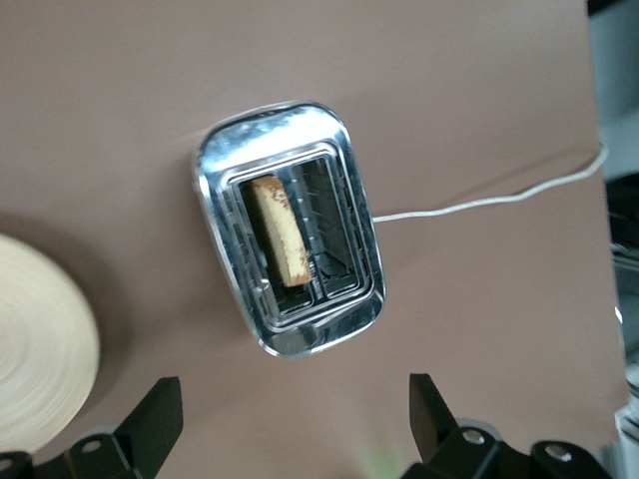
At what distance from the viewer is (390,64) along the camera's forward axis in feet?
1.83

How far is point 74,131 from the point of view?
0.46 m

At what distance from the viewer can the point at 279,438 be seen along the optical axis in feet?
2.03

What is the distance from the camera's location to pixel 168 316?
535mm

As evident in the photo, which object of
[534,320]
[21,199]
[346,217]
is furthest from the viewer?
[534,320]

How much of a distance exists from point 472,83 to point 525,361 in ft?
1.73

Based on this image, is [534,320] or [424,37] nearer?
[424,37]

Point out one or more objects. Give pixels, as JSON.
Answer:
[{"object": "white cord", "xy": [478, 203]}]

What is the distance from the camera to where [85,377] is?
47.9 cm

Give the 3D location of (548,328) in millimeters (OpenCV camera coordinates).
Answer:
(440, 170, 743)

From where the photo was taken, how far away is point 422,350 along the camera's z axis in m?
0.67

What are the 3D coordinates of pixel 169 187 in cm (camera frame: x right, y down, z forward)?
(-19.9, -7.1, 50.3)

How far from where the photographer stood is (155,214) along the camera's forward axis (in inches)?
19.88

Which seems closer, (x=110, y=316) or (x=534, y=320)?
(x=110, y=316)

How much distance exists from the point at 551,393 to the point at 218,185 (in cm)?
79.6

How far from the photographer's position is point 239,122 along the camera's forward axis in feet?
1.13

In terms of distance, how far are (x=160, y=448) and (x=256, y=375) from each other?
0.48 metres

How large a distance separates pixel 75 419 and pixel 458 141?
69.5 cm
